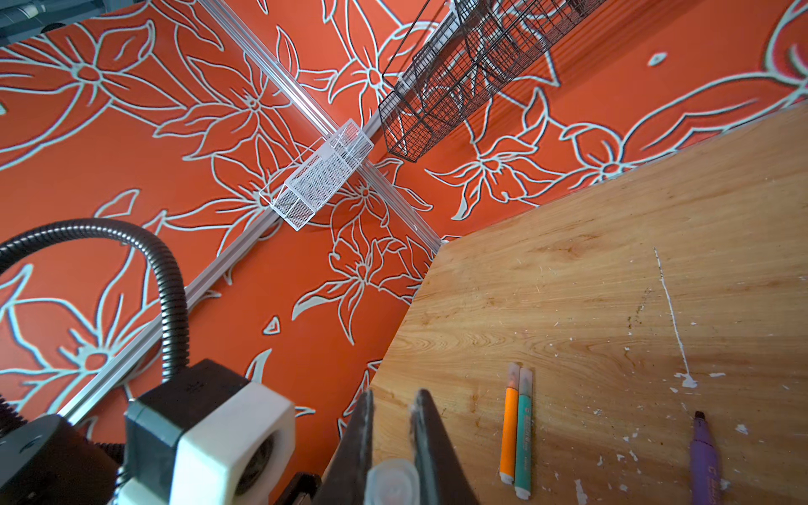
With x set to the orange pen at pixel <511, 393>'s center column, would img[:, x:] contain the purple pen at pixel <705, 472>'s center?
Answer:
yes
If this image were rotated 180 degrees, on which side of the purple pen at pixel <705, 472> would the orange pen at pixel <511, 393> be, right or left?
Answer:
right
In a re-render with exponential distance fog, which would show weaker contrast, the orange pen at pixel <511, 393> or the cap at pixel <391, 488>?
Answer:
the orange pen
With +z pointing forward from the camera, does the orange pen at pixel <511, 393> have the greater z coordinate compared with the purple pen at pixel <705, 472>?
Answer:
yes
